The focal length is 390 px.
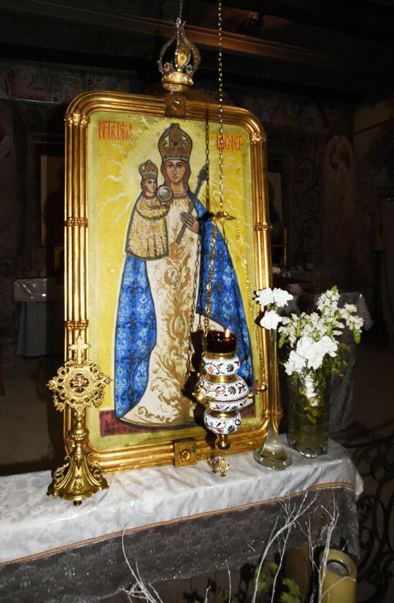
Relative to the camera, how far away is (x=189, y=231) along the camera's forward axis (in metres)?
1.59

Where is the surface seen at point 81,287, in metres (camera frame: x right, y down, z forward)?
(-0.41, -0.05, 1.39)

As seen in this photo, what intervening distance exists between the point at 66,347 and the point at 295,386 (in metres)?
0.89

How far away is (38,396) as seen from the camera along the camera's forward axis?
177 inches

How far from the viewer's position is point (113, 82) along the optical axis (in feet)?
19.4

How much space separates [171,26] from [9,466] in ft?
16.1

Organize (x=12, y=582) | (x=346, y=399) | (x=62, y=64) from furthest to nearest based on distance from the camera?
(x=62, y=64), (x=346, y=399), (x=12, y=582)

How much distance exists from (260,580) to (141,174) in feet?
5.02

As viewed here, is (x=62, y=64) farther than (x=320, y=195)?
No

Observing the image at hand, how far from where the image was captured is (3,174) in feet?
18.5

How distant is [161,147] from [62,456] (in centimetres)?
256

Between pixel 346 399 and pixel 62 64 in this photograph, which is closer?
pixel 346 399

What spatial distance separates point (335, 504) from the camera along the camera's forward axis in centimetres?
146

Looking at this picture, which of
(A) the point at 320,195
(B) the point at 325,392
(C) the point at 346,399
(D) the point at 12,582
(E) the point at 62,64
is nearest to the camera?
(D) the point at 12,582

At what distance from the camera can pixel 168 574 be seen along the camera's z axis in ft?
4.21

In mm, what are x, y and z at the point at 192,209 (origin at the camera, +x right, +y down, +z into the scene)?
(-17, -375, 1587)

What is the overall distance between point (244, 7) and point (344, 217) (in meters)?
4.84

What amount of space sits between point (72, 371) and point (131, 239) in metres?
0.55

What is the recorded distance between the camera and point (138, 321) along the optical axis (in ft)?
4.95

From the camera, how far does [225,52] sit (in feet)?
16.7

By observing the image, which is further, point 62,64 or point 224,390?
point 62,64

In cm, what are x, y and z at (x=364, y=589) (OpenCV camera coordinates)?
(83, 142, 192)

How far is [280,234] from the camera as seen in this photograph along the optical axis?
28.8 feet
